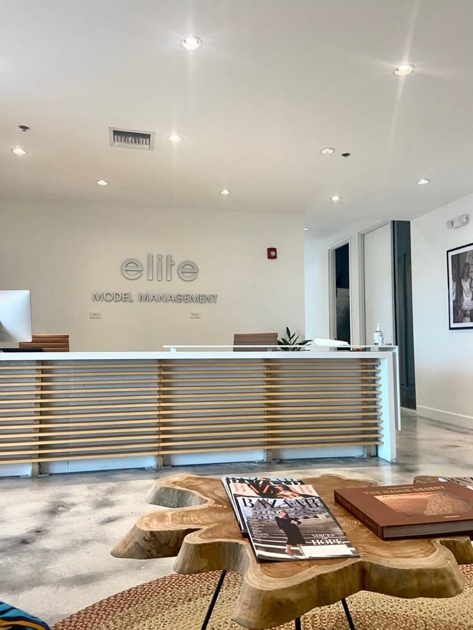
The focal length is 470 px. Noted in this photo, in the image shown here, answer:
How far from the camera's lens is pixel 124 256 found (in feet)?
21.9

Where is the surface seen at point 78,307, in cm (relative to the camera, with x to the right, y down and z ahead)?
(-222, -11, 652)

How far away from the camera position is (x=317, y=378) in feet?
13.6

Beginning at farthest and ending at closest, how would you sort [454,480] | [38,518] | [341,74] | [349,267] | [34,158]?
[349,267], [34,158], [341,74], [38,518], [454,480]

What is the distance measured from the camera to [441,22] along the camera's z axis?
290 cm

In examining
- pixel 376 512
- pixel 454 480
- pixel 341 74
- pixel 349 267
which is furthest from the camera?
pixel 349 267

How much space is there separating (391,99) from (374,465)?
119 inches

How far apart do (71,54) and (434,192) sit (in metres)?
4.66

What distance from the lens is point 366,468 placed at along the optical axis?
12.5ft

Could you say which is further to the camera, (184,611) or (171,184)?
(171,184)

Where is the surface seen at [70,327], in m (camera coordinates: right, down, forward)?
(-2.32, 0.18, 6.49)

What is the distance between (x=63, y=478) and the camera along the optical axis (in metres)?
3.54

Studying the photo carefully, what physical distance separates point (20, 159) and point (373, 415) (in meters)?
4.50

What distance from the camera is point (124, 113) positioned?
159 inches

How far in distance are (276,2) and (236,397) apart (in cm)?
285

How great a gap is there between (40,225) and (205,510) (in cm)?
612

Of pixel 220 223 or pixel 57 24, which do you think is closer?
pixel 57 24

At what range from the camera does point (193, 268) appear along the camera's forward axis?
6.88 m

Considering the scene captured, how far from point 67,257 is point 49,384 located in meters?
3.34

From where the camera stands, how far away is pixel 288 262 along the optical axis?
23.5 ft

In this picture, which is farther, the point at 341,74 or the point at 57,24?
the point at 341,74

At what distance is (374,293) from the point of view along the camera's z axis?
8.17 m

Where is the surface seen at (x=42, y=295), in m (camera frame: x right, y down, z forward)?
(-2.69, -0.27, 6.44)
